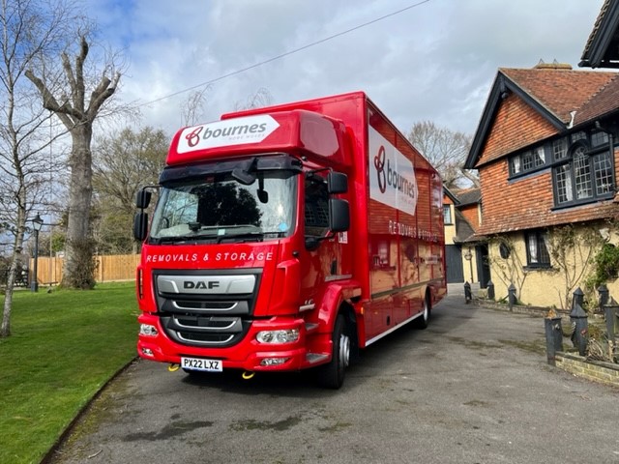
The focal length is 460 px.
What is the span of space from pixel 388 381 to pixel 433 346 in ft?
9.12

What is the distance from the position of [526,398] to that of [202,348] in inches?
148

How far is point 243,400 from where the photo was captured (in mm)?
5242

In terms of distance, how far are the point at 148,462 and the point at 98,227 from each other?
40.9 meters

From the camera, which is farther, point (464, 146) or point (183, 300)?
point (464, 146)

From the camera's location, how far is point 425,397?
17.5ft

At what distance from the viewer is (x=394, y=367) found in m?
6.82

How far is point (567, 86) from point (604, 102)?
3.99 metres

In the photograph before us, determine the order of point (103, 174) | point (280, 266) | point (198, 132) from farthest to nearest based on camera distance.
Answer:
point (103, 174), point (198, 132), point (280, 266)

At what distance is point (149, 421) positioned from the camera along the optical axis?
4664 millimetres

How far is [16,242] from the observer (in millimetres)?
8492

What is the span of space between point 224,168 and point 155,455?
9.74ft

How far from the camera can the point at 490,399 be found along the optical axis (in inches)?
208

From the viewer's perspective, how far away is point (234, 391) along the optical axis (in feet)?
18.3

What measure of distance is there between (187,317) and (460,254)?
27650mm

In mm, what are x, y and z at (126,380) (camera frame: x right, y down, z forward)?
(-2563, 2076, 6418)

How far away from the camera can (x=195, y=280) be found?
489cm

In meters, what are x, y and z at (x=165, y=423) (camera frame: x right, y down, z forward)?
(-1.44, 1.92, 4.59)

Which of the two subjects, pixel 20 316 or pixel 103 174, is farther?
pixel 103 174

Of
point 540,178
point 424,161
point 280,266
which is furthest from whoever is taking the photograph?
point 540,178

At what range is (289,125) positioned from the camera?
5.23m

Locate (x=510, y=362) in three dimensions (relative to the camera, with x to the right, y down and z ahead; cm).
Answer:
(313, 205, 716)

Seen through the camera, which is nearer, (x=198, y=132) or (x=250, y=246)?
(x=250, y=246)
